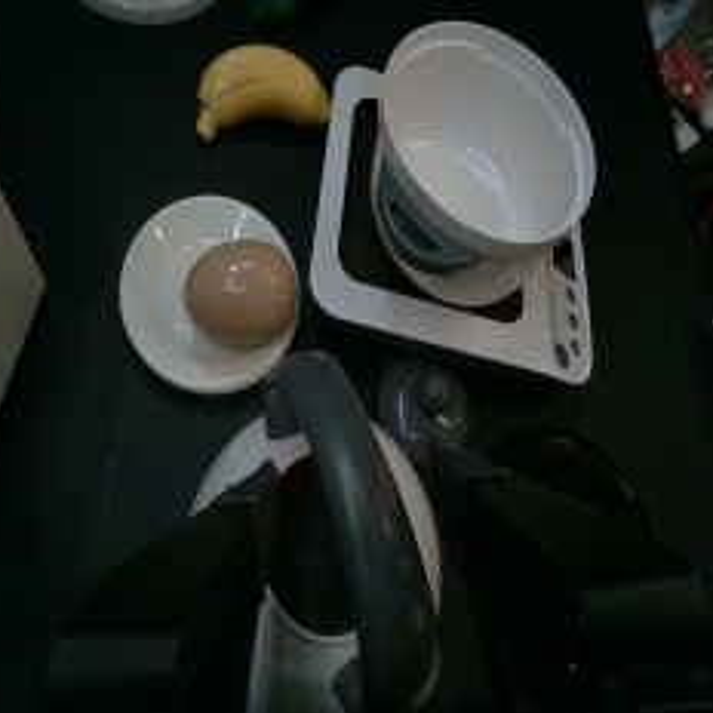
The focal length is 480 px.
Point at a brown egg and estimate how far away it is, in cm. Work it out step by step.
Location: (241, 293)
Edges: (185, 293), (293, 293)
Size in pixels = 293 - 185 = 108 px
Real size ~ 6.5 cm
Distance = focal length * real size / size in pixels = 480 * 6.5 / 108 = 28.9 cm
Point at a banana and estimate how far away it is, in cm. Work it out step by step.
Location: (250, 81)
Edges: (199, 96), (318, 80)
Size in pixels = sqrt((318 - 199)**2 + (96 - 80)**2) = 120 px
Real size ~ 9.1 cm
Distance = focal length * real size / size in pixels = 480 * 9.1 / 120 = 36.4 cm
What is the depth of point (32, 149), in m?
0.343
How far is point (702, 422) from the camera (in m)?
0.378
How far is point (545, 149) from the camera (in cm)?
31.6
